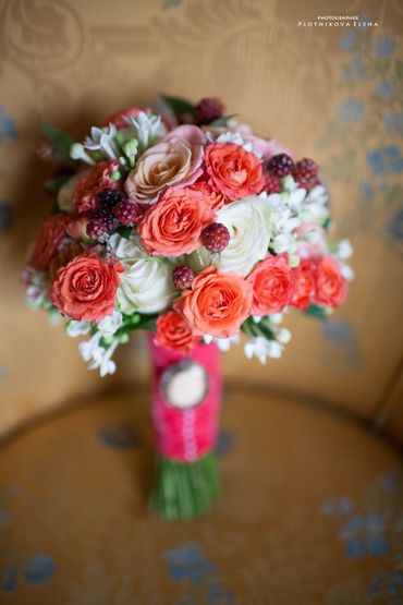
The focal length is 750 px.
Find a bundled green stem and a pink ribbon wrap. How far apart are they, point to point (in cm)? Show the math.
Bundled green stem: pixel (184, 487), depth ≈ 62.7 cm
Pink ribbon wrap: pixel (192, 420), depth ≈ 60.0 cm
Gap in the image plane ≈ 6.1 cm
Depth gap = 62.7 - 60.0 = 2.7 cm
Distance = √(gap in the image plane² + depth gap²) = √(6.1² + 2.7²) = 6.7 cm
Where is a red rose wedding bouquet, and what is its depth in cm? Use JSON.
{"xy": [184, 263], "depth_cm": 48.1}
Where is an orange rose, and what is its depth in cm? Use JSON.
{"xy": [175, 222], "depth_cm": 44.7}
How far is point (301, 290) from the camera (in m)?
0.506
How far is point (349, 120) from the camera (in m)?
0.582
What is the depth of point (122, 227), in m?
0.473
